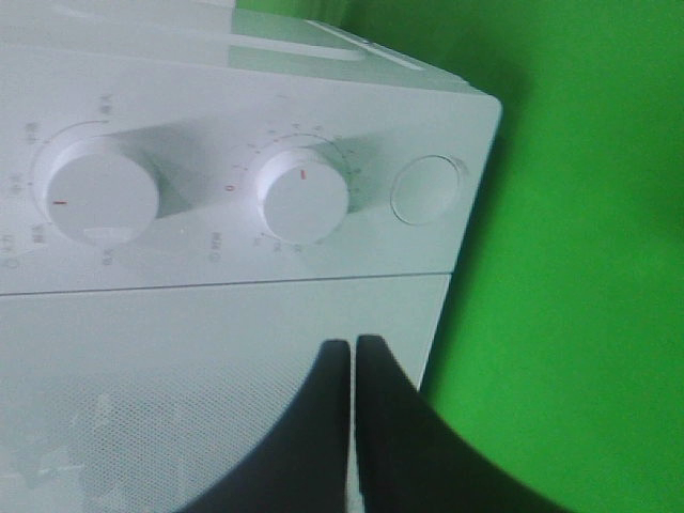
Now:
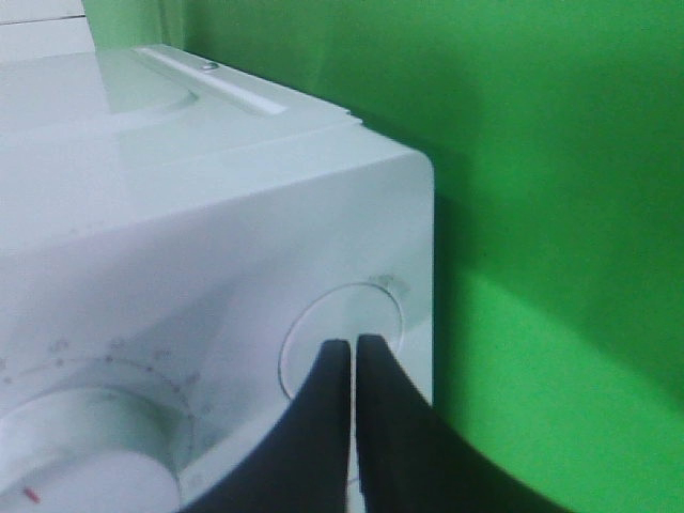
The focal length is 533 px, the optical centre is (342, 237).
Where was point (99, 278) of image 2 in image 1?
[344, 104]
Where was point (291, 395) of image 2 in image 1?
[392, 204]
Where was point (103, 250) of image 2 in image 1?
[350, 92]
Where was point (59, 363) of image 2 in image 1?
[315, 136]
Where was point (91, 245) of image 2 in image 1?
[347, 88]
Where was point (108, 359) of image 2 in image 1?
[331, 143]
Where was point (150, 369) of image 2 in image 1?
[344, 157]
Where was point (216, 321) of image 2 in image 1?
[378, 146]
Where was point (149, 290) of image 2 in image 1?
[359, 118]
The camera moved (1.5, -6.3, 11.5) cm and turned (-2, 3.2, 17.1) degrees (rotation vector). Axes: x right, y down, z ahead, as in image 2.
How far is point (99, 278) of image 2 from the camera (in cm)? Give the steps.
Match in image 1: (344, 104)
Lens distortion: small
Without the rotation = (344, 104) rotated by (2, -3.2, -17.1) degrees = (272, 94)
Parallax in y = 94 - 278 = -184 px
Pixels from centre = 94 - 237 = -143 px
Depth = (focal length * move down - pixels from centre * move ahead) / parallax = (533 * (-6.3) - (-143) * 11.5) / (-184) = (-3357.9 - (-1644.5)) / (-184) = -1713.4 / (-184) = 9.3 cm
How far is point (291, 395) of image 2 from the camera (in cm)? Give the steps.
Match in image 1: (392, 204)
Lens distortion: small
Without the rotation = (392, 204) rotated by (2, -3.2, -17.1) degrees = (348, 177)
Parallax in y = 177 - 395 = -218 px
Pixels from centre = 177 - 237 = -60 px
Depth = (focal length * move down - pixels from centre * move ahead) / parallax = (533 * (-6.3) - (-60) * 11.5) / (-218) = (-3357.9 - (-690)) / (-218) = -2667.9 / (-218) = 12.2 cm
